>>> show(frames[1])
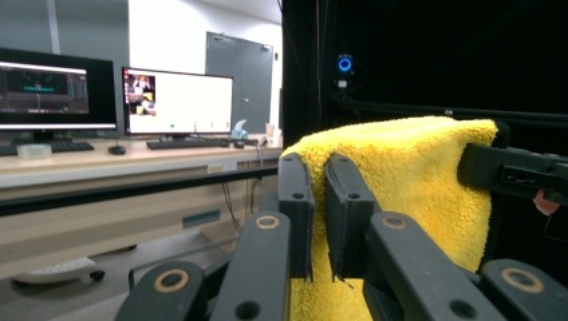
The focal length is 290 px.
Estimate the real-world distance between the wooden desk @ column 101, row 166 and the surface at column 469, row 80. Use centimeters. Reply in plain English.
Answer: Roughly 146.9cm in a straight line.
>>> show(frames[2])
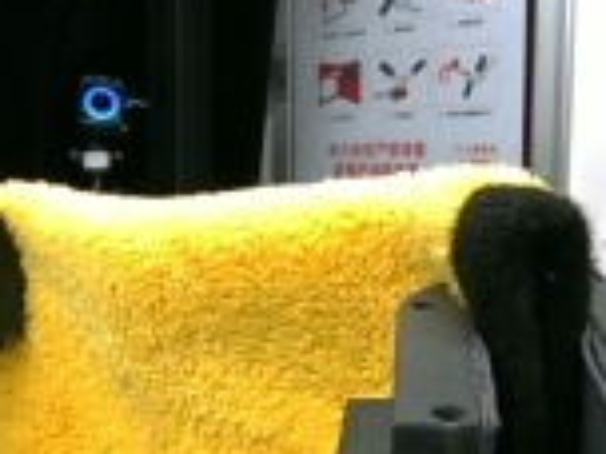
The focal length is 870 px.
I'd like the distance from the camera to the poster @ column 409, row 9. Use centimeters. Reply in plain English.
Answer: Estimated at 155.4cm.
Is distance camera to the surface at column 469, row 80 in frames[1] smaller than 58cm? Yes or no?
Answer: No.
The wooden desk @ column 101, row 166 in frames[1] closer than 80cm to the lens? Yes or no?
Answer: No.
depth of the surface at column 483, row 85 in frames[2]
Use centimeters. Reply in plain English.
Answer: Its depth is about 146.0cm.
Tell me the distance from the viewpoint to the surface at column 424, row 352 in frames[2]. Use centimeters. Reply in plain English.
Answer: It's about 8.9cm away.
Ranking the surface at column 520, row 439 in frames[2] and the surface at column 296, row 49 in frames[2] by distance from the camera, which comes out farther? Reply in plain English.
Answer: The farther one is the surface at column 296, row 49 in frames[2].
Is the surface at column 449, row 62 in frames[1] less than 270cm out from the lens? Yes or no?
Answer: Yes.
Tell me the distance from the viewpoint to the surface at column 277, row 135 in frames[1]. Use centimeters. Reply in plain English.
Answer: About 215.9cm.
